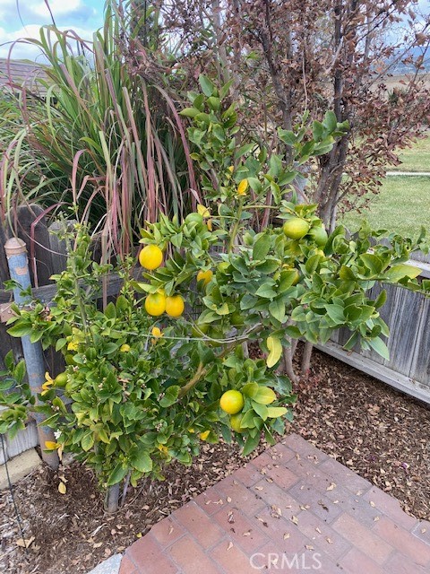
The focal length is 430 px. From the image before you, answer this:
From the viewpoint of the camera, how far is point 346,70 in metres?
2.00

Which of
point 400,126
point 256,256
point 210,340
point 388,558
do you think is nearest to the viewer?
point 256,256

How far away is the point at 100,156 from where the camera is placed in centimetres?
200

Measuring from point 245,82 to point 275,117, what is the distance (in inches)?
9.3

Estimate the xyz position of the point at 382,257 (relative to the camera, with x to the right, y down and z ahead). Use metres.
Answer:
(0.45, -0.08, 1.17)

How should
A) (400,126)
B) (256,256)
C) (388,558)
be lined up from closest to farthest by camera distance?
(256,256)
(388,558)
(400,126)

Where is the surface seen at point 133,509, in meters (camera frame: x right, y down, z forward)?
(-0.37, 1.03, 2.00)

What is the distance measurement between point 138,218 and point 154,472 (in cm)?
110

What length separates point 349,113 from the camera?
2.28 metres

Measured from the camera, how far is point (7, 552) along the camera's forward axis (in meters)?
1.80

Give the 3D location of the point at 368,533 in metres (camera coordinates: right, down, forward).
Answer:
(0.69, 1.10, 1.93)

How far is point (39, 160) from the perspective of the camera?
2123mm

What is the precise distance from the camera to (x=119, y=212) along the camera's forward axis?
176cm

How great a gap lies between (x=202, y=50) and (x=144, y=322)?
133 centimetres

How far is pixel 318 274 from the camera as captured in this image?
1.14 m

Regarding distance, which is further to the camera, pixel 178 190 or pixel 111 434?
pixel 178 190

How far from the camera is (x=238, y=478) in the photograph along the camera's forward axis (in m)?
2.19

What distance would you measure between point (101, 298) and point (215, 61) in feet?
4.09

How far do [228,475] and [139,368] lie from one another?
1.05 m

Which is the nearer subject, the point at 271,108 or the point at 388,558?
the point at 388,558

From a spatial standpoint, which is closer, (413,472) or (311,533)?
(311,533)

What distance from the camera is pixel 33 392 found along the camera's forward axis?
2.09m

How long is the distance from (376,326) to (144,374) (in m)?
0.78
